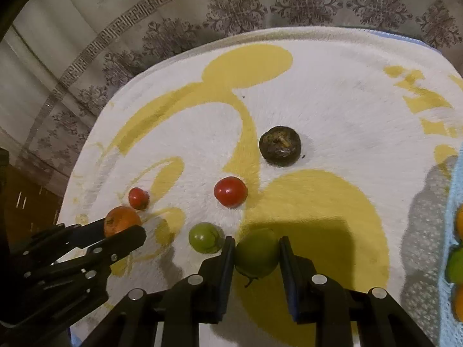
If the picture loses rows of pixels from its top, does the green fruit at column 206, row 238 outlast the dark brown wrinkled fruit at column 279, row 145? yes
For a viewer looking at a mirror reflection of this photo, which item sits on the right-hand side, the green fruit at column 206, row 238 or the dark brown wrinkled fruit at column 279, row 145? the green fruit
